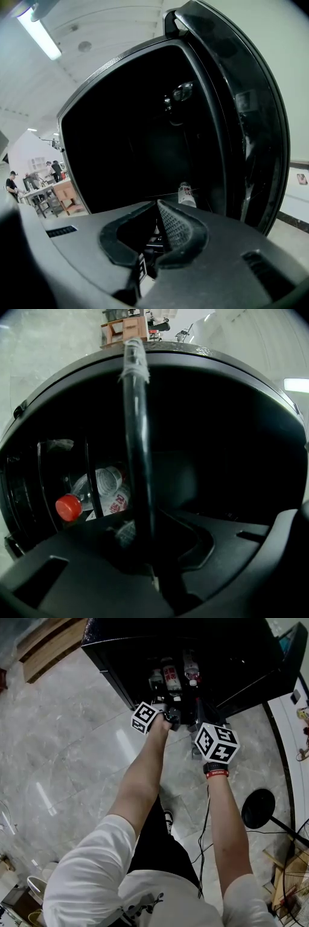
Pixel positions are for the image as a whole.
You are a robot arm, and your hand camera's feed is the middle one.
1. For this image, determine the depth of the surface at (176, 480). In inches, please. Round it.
14 inches
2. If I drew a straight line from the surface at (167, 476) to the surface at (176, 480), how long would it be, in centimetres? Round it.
4 centimetres
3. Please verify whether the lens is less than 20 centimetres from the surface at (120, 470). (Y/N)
N
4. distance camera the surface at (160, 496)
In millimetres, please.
365 millimetres
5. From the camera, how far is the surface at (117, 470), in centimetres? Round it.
22 centimetres
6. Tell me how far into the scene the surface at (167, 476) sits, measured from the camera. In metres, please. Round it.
0.36 metres
